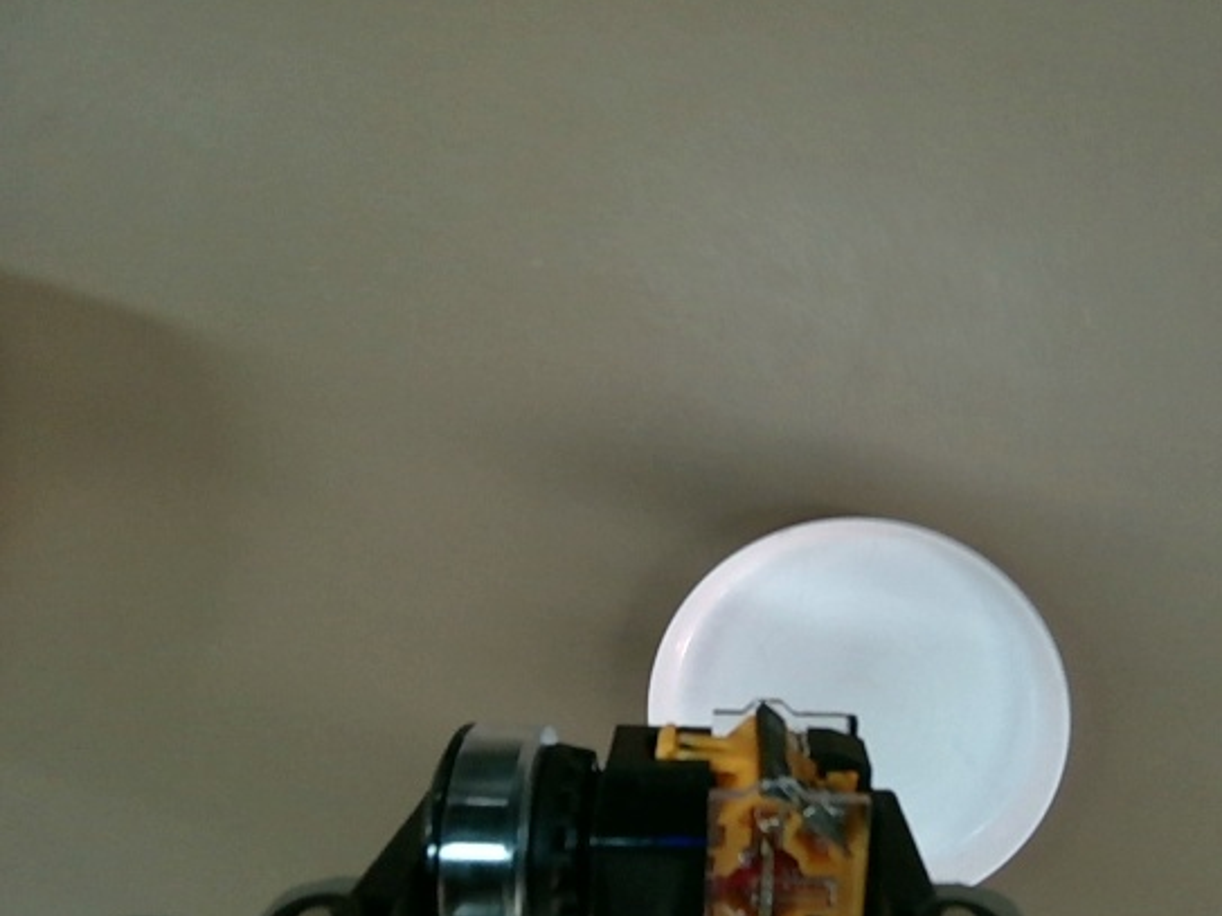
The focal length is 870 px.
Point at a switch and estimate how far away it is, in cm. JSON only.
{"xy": [676, 858], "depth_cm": 12.4}
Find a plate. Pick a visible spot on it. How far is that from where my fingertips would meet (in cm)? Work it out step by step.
Where the fingertips would meet: at (668, 829), depth ~ 16.4 cm
Plate: at (901, 667), depth ~ 39.4 cm
Forward = object depth - fingertip depth = 39.4 - 16.4 = 23.0 cm
Right of the fingertips ~ 9.0 cm
Down from the fingertips ~ 1.0 cm
Distance = sqrt(forward**2 + right**2 + down**2) = sqrt(23.0**2 + 9.0**2 + 1.0**2) = 24.7 cm
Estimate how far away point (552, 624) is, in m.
0.415
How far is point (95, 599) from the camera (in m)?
0.448
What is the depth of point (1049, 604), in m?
0.382
